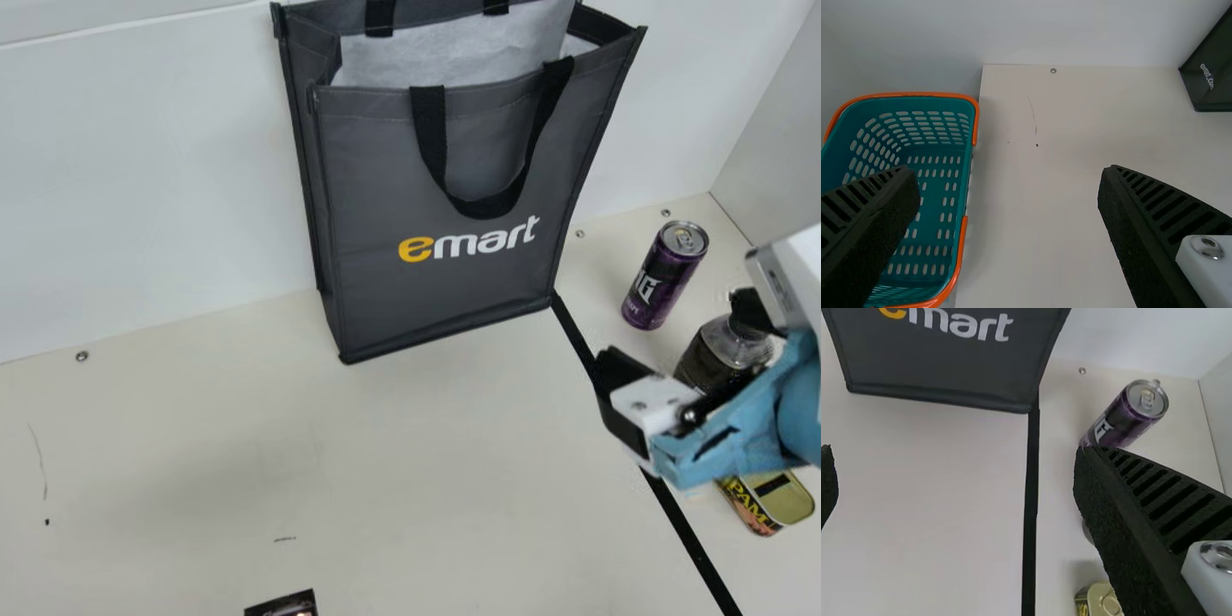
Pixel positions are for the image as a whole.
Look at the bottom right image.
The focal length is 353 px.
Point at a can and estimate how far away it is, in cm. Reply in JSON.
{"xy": [1126, 414], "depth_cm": 42.6}
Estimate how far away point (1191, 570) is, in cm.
6.1
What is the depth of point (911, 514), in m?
0.474
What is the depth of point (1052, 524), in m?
0.492
